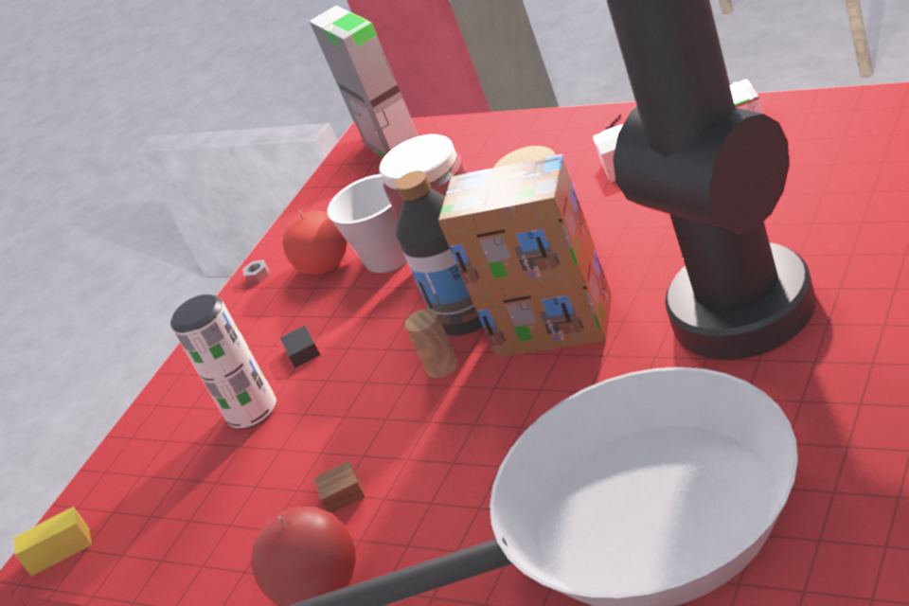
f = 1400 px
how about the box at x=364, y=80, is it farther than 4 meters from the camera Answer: no
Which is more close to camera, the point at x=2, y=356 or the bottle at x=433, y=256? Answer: bottle at x=433, y=256
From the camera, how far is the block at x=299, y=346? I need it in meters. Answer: 1.4
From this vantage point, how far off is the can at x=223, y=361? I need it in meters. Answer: 1.3
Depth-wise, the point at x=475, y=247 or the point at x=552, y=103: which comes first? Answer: point at x=475, y=247
